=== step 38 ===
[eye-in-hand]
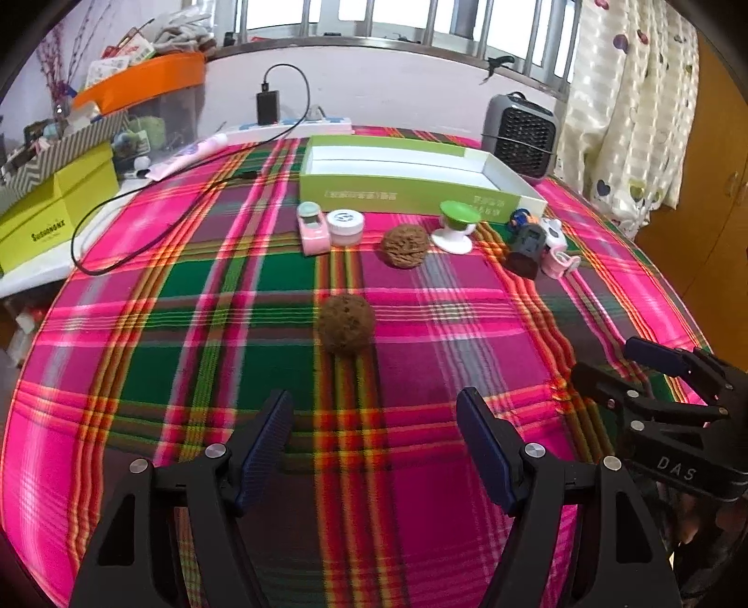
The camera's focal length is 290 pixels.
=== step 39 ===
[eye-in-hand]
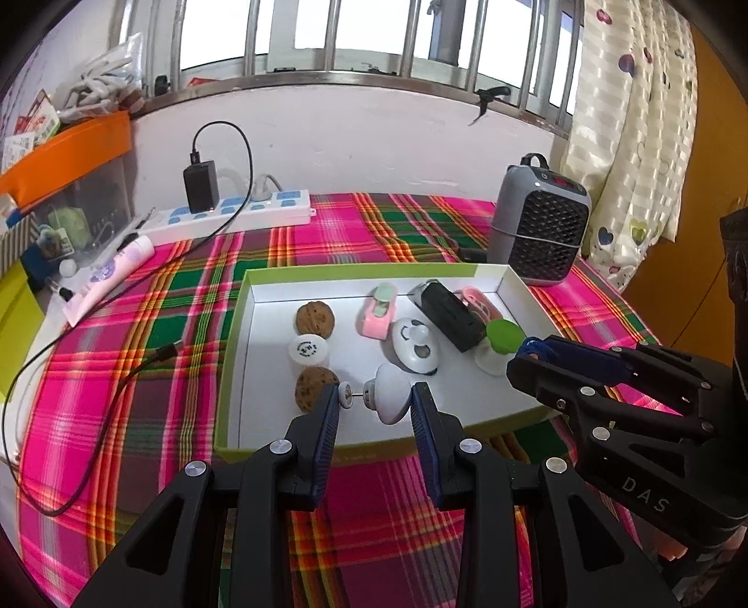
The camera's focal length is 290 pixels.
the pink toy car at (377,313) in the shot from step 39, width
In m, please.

About 0.022 m

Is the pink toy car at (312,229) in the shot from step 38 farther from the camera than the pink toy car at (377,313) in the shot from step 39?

No

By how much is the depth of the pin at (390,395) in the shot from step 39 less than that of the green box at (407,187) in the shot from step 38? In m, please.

0.112 m

